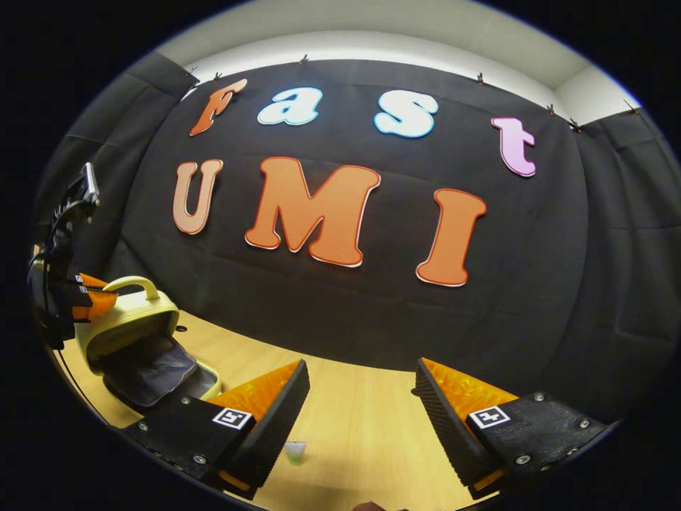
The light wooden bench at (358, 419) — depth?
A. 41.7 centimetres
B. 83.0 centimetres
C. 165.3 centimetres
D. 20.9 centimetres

A

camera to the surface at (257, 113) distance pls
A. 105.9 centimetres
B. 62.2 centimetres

B

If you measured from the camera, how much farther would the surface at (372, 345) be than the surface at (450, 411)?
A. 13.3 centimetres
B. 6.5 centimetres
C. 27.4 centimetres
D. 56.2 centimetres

D

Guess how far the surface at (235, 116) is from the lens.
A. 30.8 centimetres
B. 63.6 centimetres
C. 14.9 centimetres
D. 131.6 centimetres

B

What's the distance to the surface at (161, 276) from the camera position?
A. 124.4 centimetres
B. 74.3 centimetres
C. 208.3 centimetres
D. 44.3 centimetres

B

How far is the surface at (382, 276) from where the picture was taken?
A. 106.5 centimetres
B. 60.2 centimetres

B

